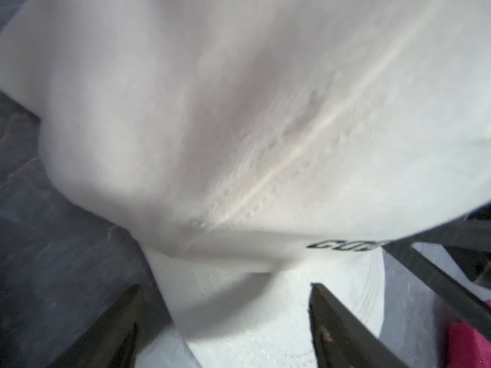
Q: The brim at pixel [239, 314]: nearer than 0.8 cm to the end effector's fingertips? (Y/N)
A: N
